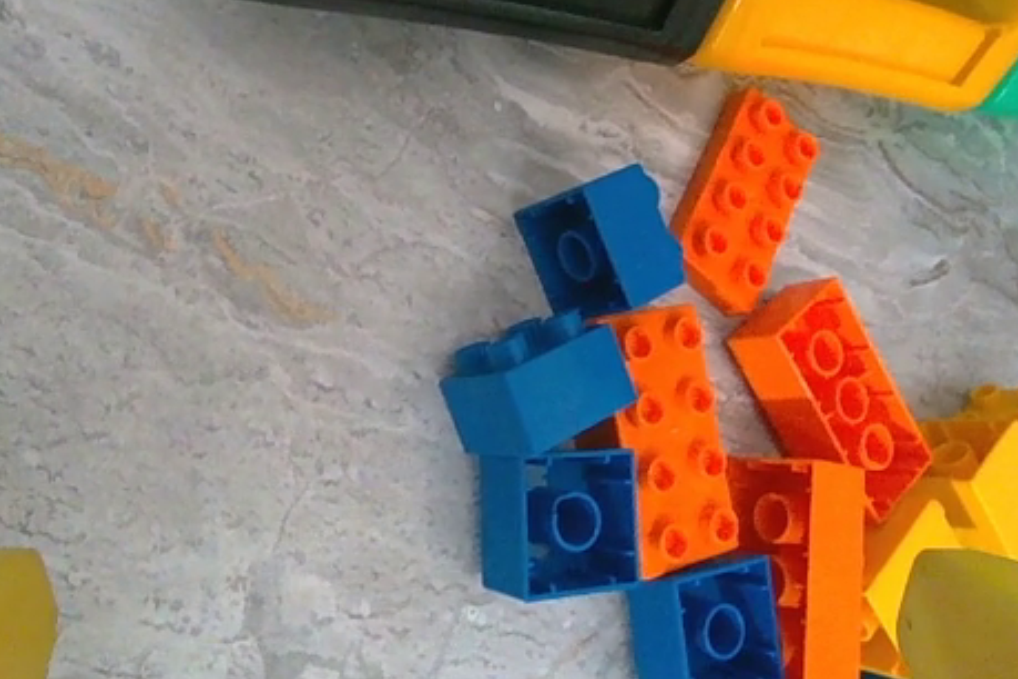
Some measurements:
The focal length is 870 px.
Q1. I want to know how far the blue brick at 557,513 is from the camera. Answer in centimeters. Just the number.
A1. 20.2

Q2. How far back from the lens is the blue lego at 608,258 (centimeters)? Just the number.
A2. 20.9

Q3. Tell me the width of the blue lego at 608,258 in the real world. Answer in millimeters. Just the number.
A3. 36

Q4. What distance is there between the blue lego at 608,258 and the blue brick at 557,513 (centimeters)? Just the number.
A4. 6.1

